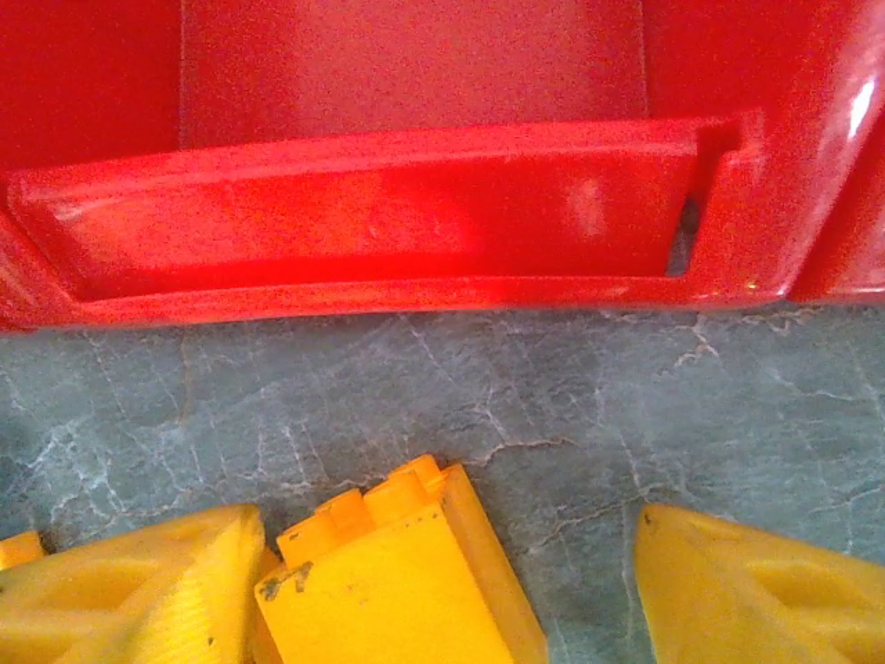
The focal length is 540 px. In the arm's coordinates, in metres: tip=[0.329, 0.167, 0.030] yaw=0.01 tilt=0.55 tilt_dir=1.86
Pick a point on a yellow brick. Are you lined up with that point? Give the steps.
Yellow brick: pixel (401, 595)
Going straight down, the gripper lands at: (450, 530)
Offset right in the picture: about -0.004 m
Offset up in the picture: about -0.004 m
Picture right, in the arm's axes = (cos(yaw), sin(yaw)) = (cos(0.01), sin(0.01)) = (1.000, 0.010)
Picture up, in the arm's axes = (-sin(yaw), cos(yaw)) = (-0.010, 1.000)
Move = offset right * picture right + offset up * picture up = -0.004 * (1.000, 0.010) + (-0.004) * (-0.010, 1.000) = (-0.004, -0.004) m
New position = tip + move = (0.329, 0.167) + (-0.004, -0.004) = (0.325, 0.163) m
Distance to move = sqrt((-0.004)^2 + (-0.004)^2) = 0.006 m
Lined up (within 0.02 m)? 0.006 < 0.02, so yes
